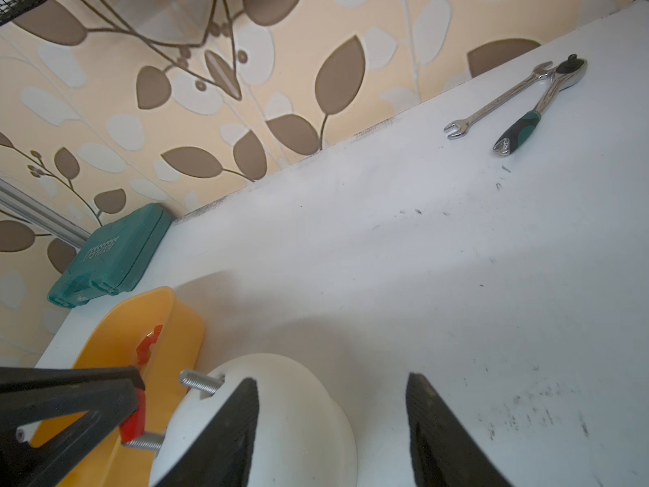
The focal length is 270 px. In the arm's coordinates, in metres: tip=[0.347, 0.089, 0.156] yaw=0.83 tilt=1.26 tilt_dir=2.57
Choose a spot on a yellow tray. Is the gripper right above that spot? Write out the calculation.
Yellow tray: at (114, 465)
Where the gripper would land: (428, 455)
Error right in the image ≈ -0.251 m
Error up in the image ≈ -0.003 m
Image right, in the arm's axes = (cos(yaw), sin(yaw)) = (cos(0.83), sin(0.83)) = (0.675, 0.738)
Image up, in the arm's axes = (-sin(yaw), cos(yaw)) = (-0.738, 0.675)
Move = error right × image right + error up × image up = -0.251 × (0.675, 0.738) + (-0.003) × (-0.738, 0.675) = (-0.167, -0.187) m
Goal = tip + move = (0.347, 0.089) + (-0.167, -0.187) = (0.180, -0.098) m
Length of the move = √((-0.167)² + (-0.187)²) = 0.251 m
Lined up (within 0.02 m)? 0.251 ≥ 0.02, so no
